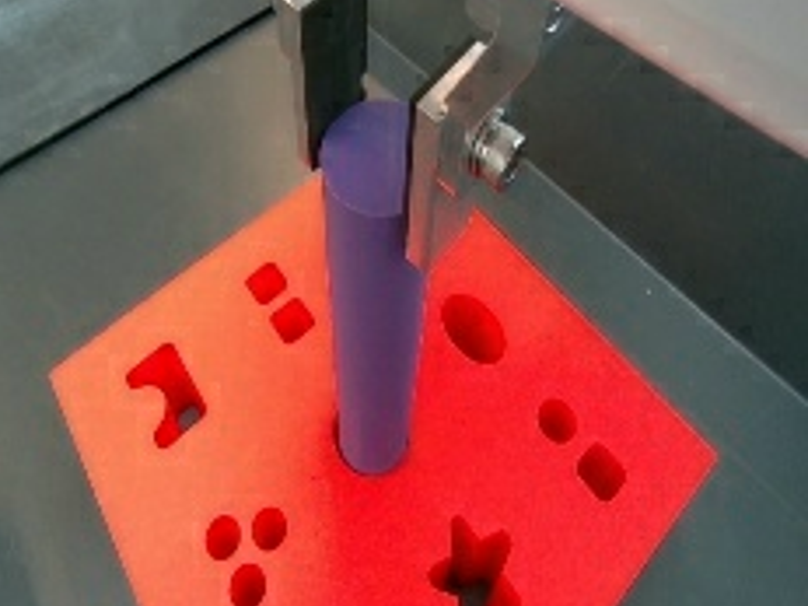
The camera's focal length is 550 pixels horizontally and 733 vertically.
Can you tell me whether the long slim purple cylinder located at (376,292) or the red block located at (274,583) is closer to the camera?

the long slim purple cylinder

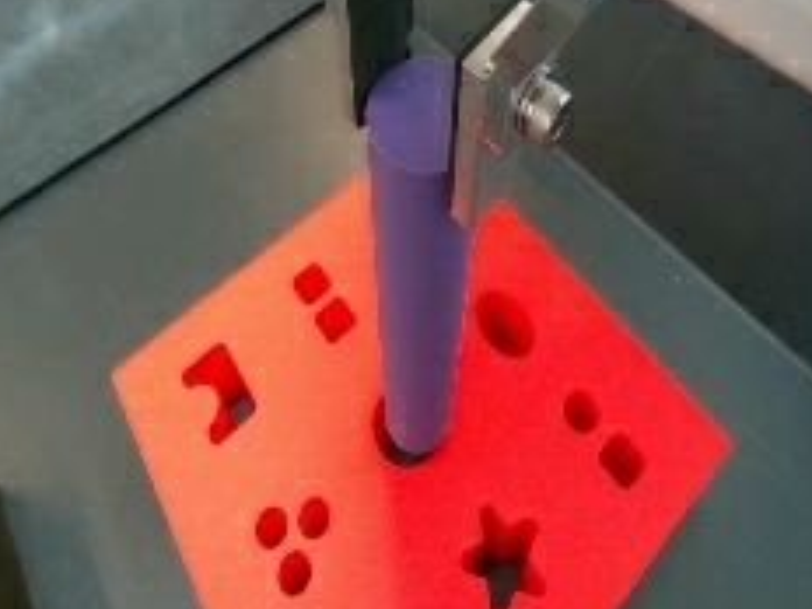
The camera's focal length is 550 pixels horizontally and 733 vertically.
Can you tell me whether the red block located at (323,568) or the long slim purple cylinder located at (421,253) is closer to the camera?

the long slim purple cylinder

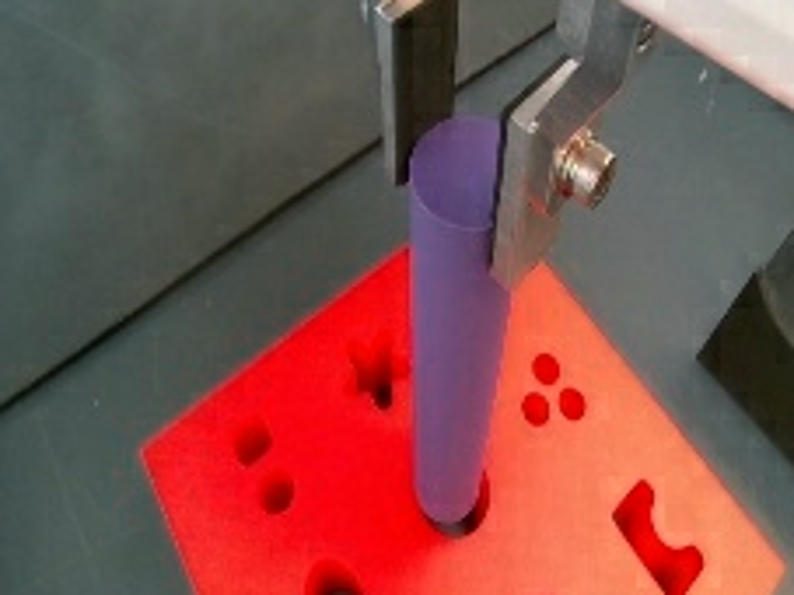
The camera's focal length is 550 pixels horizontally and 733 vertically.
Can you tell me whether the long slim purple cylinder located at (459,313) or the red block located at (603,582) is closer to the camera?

the long slim purple cylinder

